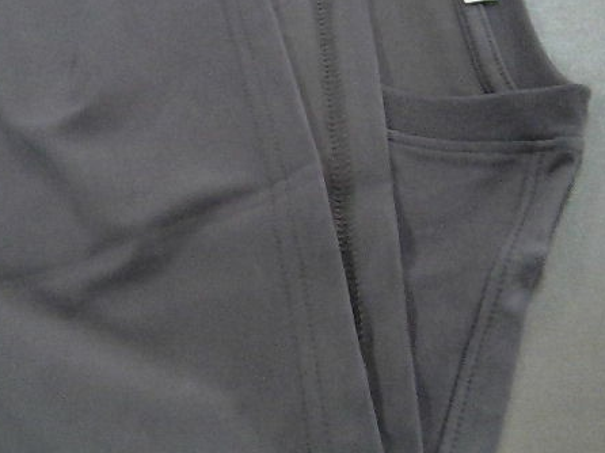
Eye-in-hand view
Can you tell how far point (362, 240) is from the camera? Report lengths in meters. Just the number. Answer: 0.211
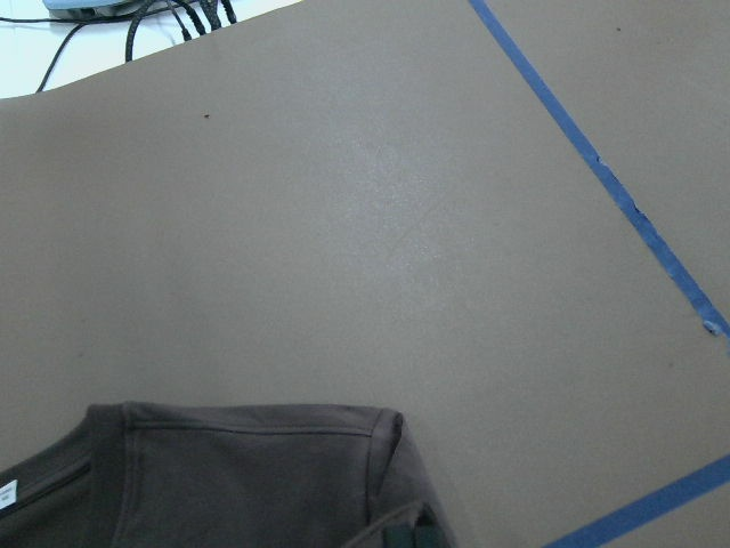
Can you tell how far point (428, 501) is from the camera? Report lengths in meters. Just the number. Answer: 0.253
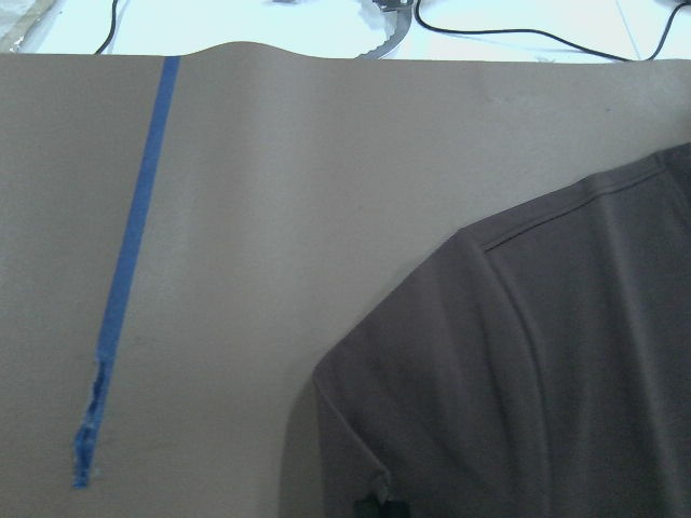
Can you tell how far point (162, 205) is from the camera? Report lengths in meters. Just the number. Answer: 0.276
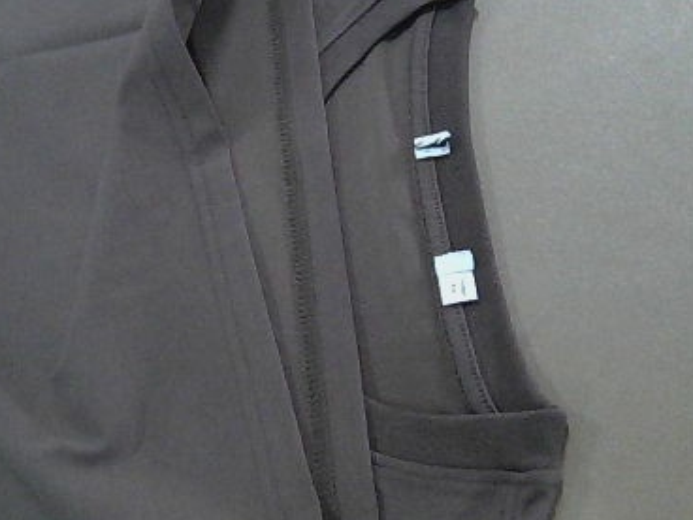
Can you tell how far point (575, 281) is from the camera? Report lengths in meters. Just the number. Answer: 0.286
